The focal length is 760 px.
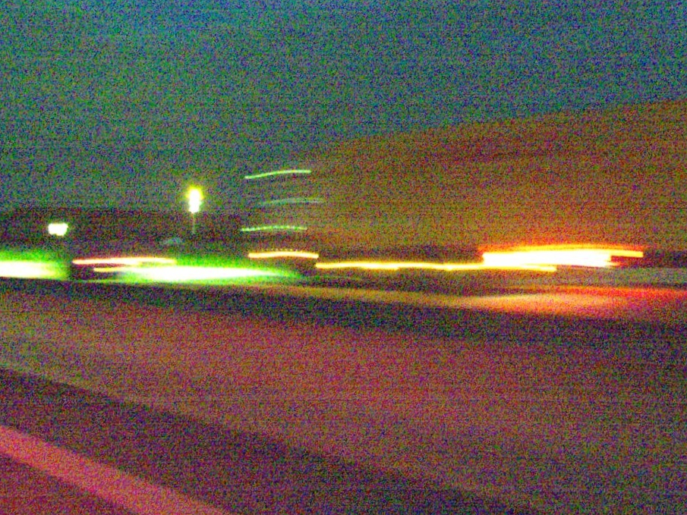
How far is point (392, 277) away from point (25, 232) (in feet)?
219

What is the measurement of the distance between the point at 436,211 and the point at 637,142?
207 inches

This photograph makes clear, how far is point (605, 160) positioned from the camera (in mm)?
15577

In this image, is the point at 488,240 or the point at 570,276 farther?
the point at 488,240

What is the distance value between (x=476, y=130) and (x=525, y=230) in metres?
2.66

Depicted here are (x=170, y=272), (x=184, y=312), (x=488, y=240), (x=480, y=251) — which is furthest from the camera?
(x=170, y=272)

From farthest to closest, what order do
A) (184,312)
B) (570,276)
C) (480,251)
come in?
(480,251), (570,276), (184,312)

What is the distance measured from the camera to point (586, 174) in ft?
52.1

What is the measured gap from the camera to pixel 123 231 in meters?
65.9

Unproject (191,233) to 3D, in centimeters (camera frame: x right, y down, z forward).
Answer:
(-1170, -187, 5941)

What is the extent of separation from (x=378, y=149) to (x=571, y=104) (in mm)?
5585

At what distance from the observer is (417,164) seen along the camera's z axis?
19020mm

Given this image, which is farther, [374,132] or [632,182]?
[374,132]

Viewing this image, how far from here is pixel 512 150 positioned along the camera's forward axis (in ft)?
56.1

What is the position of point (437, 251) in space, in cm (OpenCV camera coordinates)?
(237, -16, 1876)

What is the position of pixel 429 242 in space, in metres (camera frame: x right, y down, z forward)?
(2.17, -0.37, 18.85)

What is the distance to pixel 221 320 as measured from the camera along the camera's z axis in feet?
31.1

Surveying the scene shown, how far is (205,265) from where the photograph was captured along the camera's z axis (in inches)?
862

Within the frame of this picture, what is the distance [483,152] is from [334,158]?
5001 mm

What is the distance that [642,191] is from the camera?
15037mm

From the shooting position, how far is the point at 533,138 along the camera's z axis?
658 inches

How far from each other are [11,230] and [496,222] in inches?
2844

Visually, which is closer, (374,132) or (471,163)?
(471,163)
